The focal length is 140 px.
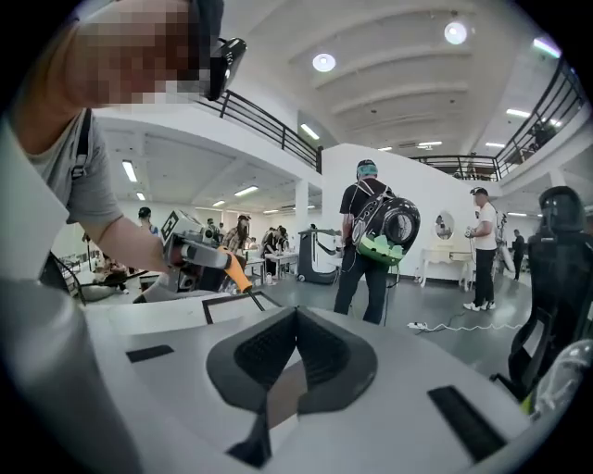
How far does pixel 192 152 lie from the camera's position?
2.20m

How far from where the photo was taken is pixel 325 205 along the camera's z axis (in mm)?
3998

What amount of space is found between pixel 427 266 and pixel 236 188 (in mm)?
5520

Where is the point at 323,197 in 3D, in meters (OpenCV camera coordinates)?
(0.767, -1.198, 4.042)

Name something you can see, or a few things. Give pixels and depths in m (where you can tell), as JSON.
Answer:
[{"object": "backpack", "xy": [375, 232]}, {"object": "screwdriver", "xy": [236, 275], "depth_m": 0.189}]

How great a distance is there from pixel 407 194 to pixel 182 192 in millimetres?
6897

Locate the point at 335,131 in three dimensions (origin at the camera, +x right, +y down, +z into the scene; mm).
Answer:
(1591, -4470, 4972)

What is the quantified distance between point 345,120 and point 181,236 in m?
7.50

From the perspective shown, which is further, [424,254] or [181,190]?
[181,190]

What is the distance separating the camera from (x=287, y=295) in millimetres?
2110

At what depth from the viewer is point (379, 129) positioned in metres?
5.03

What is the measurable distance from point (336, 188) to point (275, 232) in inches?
83.18

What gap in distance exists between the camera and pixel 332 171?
3814mm

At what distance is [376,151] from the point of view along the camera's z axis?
2.98 meters

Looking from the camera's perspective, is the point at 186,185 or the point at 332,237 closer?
the point at 332,237

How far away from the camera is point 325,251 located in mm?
2579

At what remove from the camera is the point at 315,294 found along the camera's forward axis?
2.15 metres

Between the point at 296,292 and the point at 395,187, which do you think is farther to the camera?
the point at 395,187
